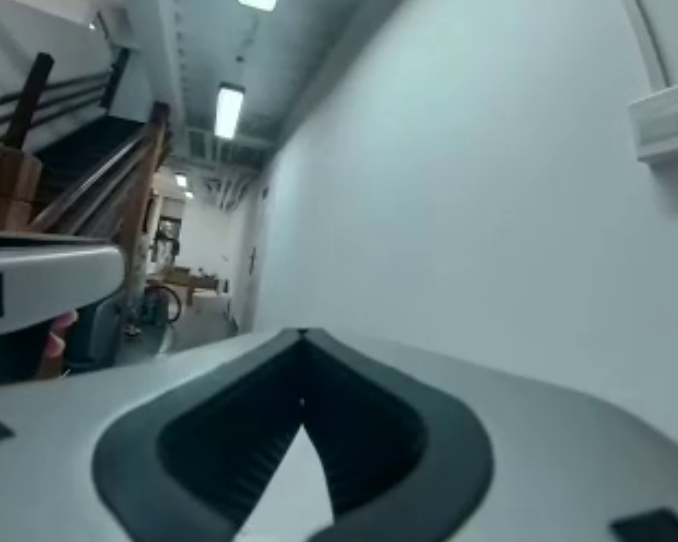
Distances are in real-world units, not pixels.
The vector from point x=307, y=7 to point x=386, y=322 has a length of 1.7 m.
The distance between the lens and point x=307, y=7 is 1.4 m.
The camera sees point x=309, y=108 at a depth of 2.2 m.
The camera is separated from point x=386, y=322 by 1.0 m.
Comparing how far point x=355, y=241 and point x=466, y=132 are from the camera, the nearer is point x=466, y=132.
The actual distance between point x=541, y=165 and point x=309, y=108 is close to 2.0 m.
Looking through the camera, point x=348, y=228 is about 1.3 m away.
